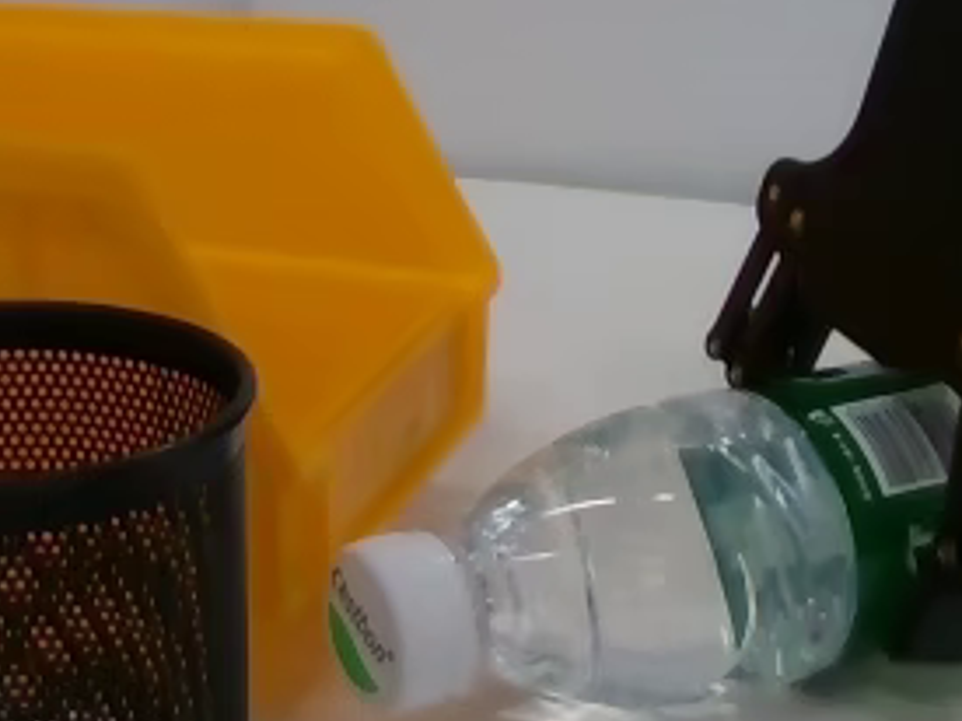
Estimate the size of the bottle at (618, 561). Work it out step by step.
Actual size ≈ 12.6 cm
Edges: (331, 615), (939, 501)
Size in the image = sqrt((939 - 331)^2 + (615 - 501)^2) = 619 px
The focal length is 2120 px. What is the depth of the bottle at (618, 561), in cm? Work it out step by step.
Depth = focal length * actual size / size in the image = 2120 * 12.6 / 619 = 43.2 cm
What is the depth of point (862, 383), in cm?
44.9
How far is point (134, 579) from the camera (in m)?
0.304
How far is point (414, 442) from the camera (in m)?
0.487
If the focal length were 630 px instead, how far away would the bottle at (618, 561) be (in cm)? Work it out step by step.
Depth = focal length * actual size / size in the image = 630 * 12.6 / 619 = 12.8 cm
